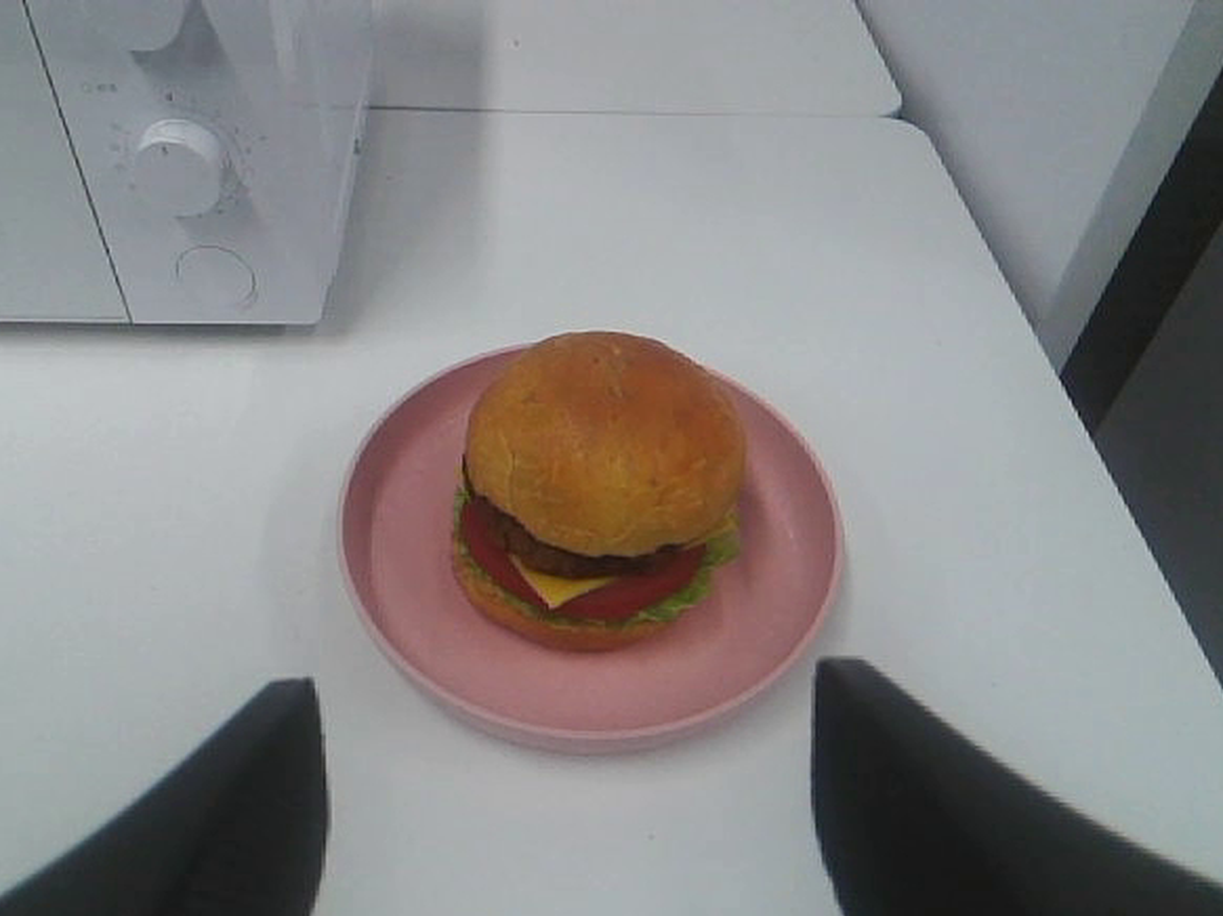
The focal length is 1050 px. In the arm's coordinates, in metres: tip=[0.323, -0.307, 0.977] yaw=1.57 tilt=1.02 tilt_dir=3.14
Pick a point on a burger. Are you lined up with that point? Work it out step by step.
Burger: pixel (602, 484)
Going straight down, the gripper lands: below the picture
Offset right in the picture: about 0.016 m
Offset up in the picture: about 0.172 m
Picture right, in the arm's axes = (cos(yaw), sin(yaw)) = (cos(1.57), sin(1.57)) = (0.001, 1.000)
Picture up, in the arm's axes = (-sin(yaw), cos(yaw)) = (-1.000, 0.001)
Move = offset right * picture right + offset up * picture up = 0.016 * (0.001, 1.000) + 0.172 * (-1.000, 0.001) = (-0.172, 0.016) m
Goal = tip + move = (0.323, -0.307) + (-0.172, 0.016) = (0.151, -0.291) m
Length of the move = sqrt((-0.172)^2 + 0.016^2) = 0.173 m
Lined up (within 0.02 m)? 0.173 >= 0.02, so no
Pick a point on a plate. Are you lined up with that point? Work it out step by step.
Plate: pixel (797, 570)
Going straight down, the gripper lands: below the picture
Offset right in the picture: about 0.102 m
Offset up in the picture: about 0.189 m
Picture right, in the arm's axes = (cos(yaw), sin(yaw)) = (cos(1.57), sin(1.57)) = (0.001, 1.000)
Picture up, in the arm's axes = (-sin(yaw), cos(yaw)) = (-1.000, 0.001)
Move = offset right * picture right + offset up * picture up = 0.102 * (0.001, 1.000) + 0.189 * (-1.000, 0.001) = (-0.189, 0.102) m
Goal = tip + move = (0.323, -0.307) + (-0.189, 0.102) = (0.134, -0.205) m
Length of the move = sqrt((-0.189)^2 + 0.102^2) = 0.215 m
Lined up (within 0.02 m)? 0.215 >= 0.02, so no
